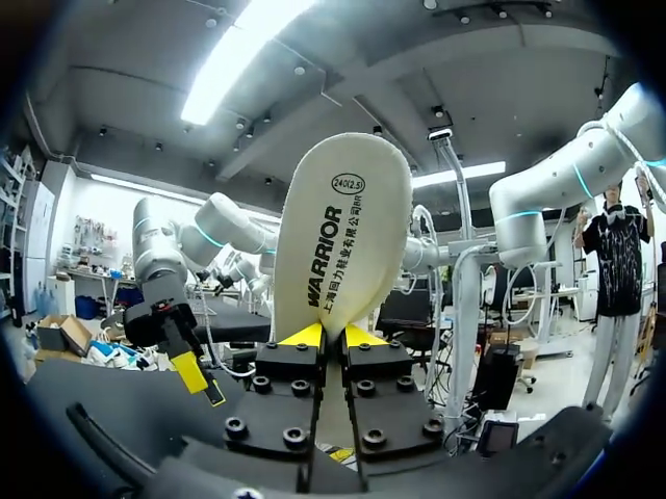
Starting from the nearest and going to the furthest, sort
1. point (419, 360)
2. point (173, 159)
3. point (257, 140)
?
point (419, 360) → point (257, 140) → point (173, 159)

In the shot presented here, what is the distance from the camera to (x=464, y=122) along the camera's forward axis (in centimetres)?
257.7

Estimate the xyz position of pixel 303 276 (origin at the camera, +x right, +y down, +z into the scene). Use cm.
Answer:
(-1.6, 1.6, 10.8)

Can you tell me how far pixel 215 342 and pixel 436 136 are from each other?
149.9cm

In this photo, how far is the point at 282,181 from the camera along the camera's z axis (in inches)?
191.65

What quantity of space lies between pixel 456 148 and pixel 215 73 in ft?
12.287

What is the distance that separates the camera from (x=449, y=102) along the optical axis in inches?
89.93

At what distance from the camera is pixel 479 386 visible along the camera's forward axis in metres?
0.906

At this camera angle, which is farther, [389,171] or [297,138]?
[297,138]

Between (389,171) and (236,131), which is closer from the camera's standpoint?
(389,171)

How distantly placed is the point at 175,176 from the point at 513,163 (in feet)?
22.687

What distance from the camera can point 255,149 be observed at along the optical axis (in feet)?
10.277

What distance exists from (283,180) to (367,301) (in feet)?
16.662

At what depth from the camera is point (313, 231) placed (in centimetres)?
10.6

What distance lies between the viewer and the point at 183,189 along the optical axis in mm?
3638

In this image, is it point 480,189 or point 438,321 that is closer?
point 438,321

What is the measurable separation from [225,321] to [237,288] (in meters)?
2.880

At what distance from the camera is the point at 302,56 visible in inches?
72.98

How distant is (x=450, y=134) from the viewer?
0.633 meters

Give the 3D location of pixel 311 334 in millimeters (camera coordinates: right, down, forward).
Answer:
(-11, 41, 93)

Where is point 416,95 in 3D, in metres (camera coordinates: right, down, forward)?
(1.085, -1.983, 2.287)

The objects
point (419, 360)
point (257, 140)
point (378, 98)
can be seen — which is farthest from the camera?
point (257, 140)

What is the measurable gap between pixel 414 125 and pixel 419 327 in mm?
2914
